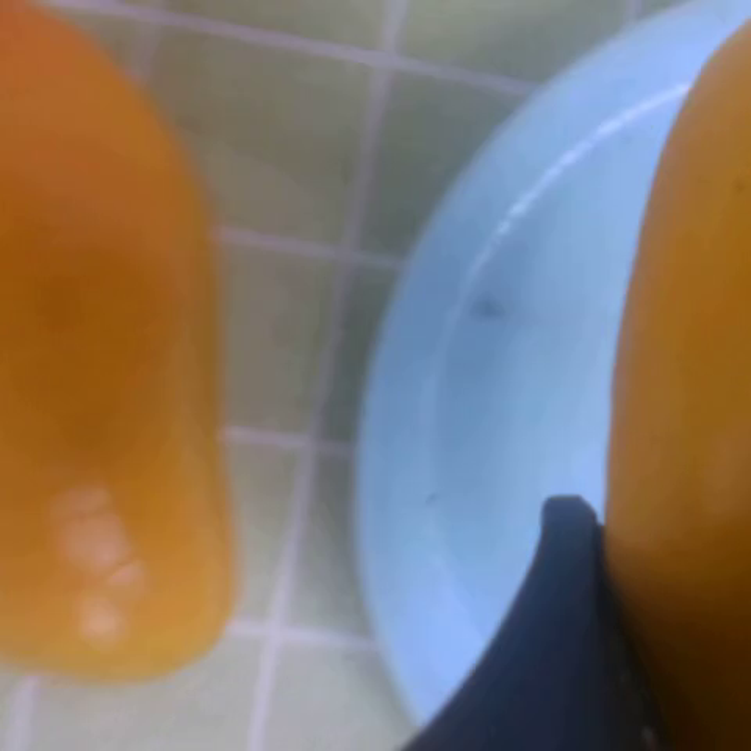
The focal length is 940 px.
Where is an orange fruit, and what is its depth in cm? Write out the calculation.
Position in the image: (94, 360)
Edges: (118, 69), (118, 679)
Apparent span = 679 - 69 = 610 px
True span ~ 9.4 cm
Depth = focal length * true span / apparent span = 940 * 9.4 / 610 = 14.5 cm
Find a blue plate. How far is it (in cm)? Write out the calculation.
Position in the image: (471, 424)
Edges: (400, 696), (616, 36)
Apparent span = sqrt((616 - 400)**2 + (696 - 36)**2) = 694 px
True span ~ 13.7 cm
Depth = focal length * true span / apparent span = 940 * 13.7 / 694 = 18.6 cm
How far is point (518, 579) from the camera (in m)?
0.197
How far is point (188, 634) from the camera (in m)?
0.148
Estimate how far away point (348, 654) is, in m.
0.199
